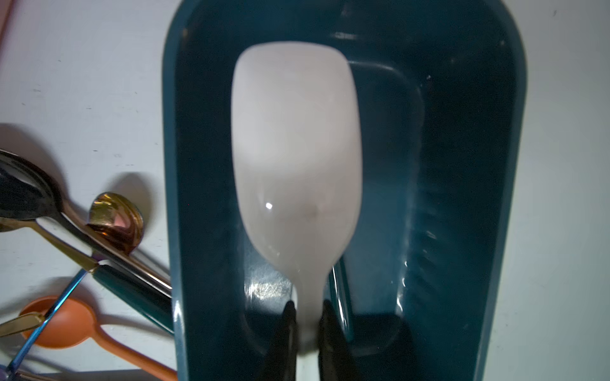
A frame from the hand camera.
<question>Between pixel (73, 328) and pixel (443, 16), which is further from where the shot was taken? Reply in plain English.</question>
<answer>The farther one is pixel (73, 328).</answer>
<question>Is pixel (81, 92) farther from the camera than pixel (505, 295), or is it the other way around? Reply in plain English.</question>
<answer>Pixel (505, 295) is more distant.</answer>
<question>Looking at this photo, what's the depth of pixel (471, 304)? Measure in cm. Reply in plain English.</question>
<answer>Roughly 12.4 centimeters.</answer>
<question>Give me the depth of pixel (191, 202). Measure in cm. Reply in plain English.</question>
<answer>It's 10.7 centimeters away.</answer>
